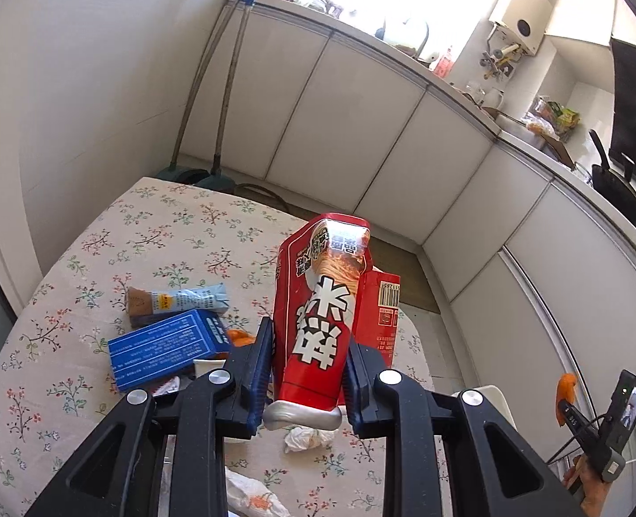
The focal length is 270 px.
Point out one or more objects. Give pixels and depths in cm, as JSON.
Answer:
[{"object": "pale blue wrapper", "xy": [182, 301], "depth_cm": 26.8}, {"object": "blue box", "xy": [164, 355], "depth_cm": 22.2}, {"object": "red snack packet", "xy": [324, 306], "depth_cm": 8.8}, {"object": "floral tablecloth", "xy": [84, 243], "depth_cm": 29.4}]

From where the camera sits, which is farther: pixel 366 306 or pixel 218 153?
pixel 218 153

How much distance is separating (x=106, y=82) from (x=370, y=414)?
650 millimetres

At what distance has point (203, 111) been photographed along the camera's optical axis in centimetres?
85.3

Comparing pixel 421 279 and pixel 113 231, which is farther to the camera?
pixel 421 279

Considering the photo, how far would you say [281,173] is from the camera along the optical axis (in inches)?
41.35

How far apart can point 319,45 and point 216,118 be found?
461mm

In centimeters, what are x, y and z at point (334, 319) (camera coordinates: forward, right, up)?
(8.7, 0.5, -2.0)

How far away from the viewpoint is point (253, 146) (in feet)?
3.17

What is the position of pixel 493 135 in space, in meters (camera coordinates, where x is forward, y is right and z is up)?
(0.926, 0.769, 0.529)

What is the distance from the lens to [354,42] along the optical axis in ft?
2.38

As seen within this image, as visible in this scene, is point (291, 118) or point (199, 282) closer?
point (199, 282)

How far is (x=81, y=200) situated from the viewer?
0.43 meters

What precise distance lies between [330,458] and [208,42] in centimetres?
113.8

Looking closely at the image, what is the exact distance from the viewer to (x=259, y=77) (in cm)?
79.6

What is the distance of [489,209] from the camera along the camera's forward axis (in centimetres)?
92.5

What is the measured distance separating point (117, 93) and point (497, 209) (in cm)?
124.2

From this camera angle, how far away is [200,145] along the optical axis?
943mm
